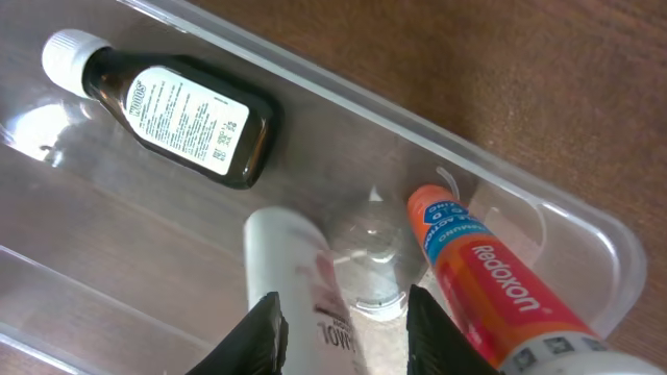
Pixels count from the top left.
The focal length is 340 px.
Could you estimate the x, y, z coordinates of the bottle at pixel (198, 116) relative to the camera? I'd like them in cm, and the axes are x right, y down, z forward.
(-6.2, -3.3, 15.8)
